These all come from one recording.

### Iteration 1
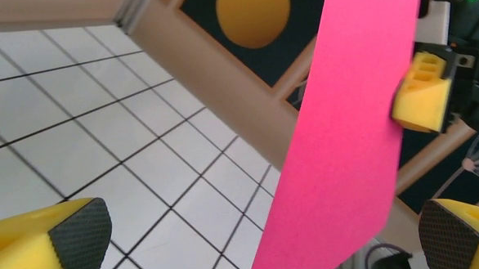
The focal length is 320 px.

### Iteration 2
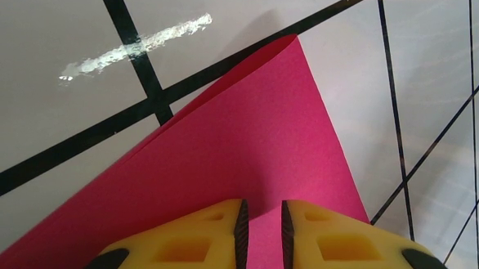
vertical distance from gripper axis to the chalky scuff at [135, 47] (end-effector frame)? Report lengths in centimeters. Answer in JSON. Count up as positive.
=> {"up_cm": 5.0}
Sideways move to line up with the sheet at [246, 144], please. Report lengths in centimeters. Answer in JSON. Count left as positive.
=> {"left_cm": 0.5}

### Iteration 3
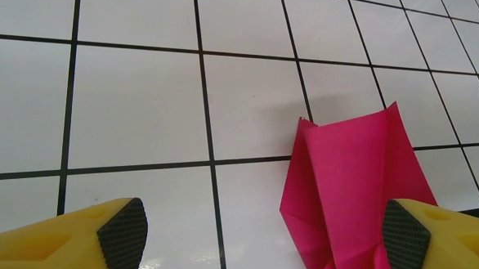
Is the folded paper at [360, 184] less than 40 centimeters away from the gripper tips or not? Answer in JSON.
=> {"estimate": true}
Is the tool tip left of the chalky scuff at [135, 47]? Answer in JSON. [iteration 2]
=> {"estimate": false}
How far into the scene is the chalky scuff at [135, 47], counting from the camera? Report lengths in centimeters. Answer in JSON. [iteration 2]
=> {"estimate_cm": 7.1}
